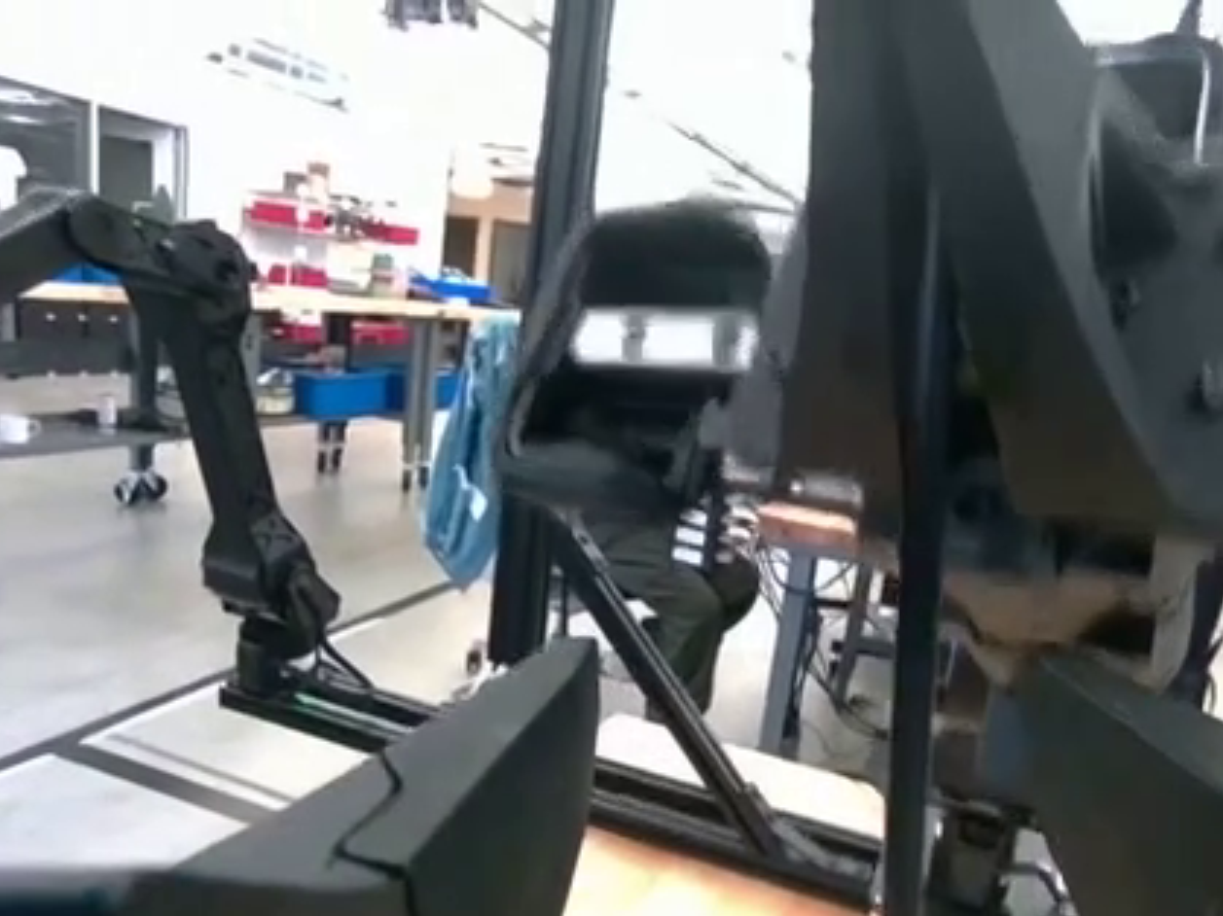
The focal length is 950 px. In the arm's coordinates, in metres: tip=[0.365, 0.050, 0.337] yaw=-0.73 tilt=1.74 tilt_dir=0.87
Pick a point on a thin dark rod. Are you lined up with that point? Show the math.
Thin dark rod: at (926, 374)
Going straight down, the gripper lands at: (822, 678)
Error right in the picture ≈ 0.009 m
Error up in the picture ≈ 0.014 m
Picture right, in the arm's axes = (cos(yaw), sin(yaw)) = (cos(-0.73), sin(-0.73)) = (0.745, -0.667)
Picture up, in the arm's axes = (-sin(yaw), cos(yaw)) = (0.667, 0.745)
Move = error right · picture right + error up · picture up = 0.009 · (0.745, -0.667) + 0.014 · (0.667, 0.745) = (0.016, 0.004) m
Goal = tip + move = (0.365, 0.050) + (0.016, 0.004) = (0.381, 0.054) m
Length of the move = √(0.016² + 0.004²) = 0.016 m
Lined up (within 0.02 m)? 0.016 < 0.02, so yes
